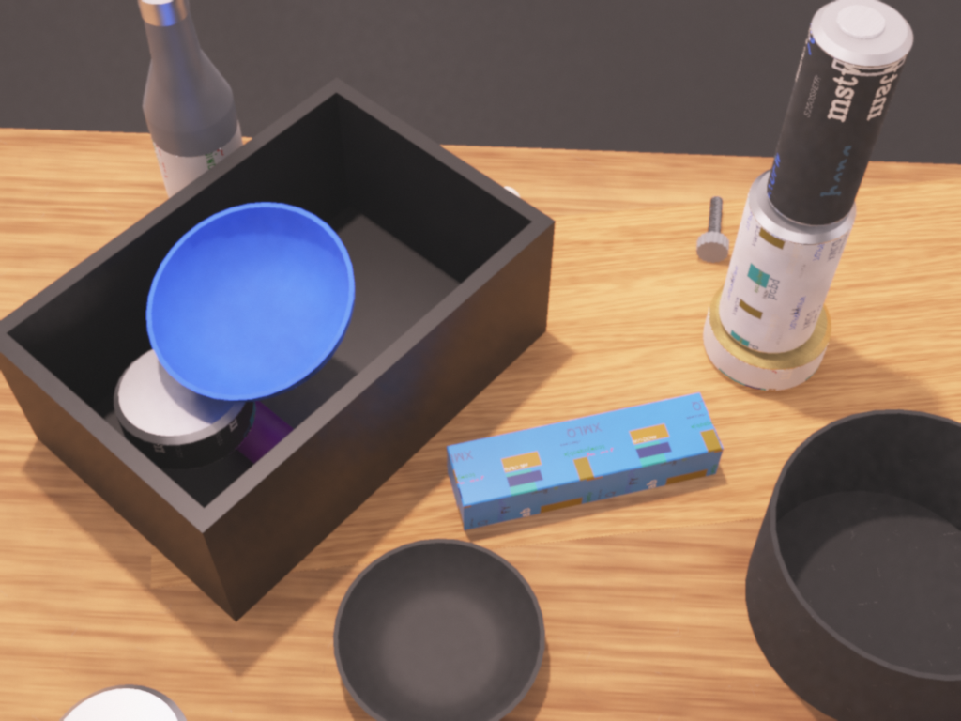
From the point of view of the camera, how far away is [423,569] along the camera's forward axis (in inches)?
31.08

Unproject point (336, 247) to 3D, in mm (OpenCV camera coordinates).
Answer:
(-90, -71, 788)

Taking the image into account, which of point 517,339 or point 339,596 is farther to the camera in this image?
point 517,339

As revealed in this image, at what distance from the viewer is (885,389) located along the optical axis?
0.89 metres

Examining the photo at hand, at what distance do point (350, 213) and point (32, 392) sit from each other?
0.982ft

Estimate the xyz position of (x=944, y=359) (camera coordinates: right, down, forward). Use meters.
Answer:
(0.331, -0.001, 0.900)

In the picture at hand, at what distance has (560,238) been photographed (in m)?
0.96

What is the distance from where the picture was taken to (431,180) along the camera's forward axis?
2.847 ft

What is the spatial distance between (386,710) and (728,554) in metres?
0.24

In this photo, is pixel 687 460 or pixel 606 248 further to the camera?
pixel 606 248

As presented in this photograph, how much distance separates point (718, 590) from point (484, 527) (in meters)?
0.15

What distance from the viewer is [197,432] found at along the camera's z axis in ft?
2.54

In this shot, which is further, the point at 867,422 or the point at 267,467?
the point at 867,422

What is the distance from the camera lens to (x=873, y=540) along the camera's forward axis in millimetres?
813

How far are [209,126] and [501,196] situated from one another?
0.653 ft

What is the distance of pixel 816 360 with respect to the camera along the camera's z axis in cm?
86.8

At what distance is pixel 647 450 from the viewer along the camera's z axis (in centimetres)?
81.5
